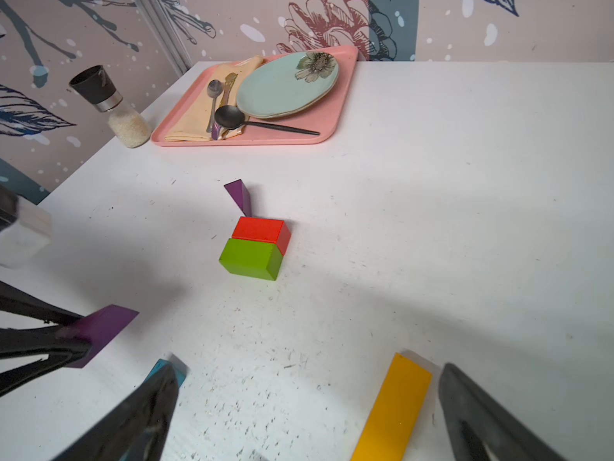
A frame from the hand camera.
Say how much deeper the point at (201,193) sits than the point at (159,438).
by 32.4 centimeters
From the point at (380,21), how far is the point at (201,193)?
Straight line: 42.5 centimeters.
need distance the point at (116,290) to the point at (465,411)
Roughly 39.9 centimeters in a straight line.
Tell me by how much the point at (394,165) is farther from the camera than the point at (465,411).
The point at (394,165) is farther by 26.3 centimeters.
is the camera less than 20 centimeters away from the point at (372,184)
No.
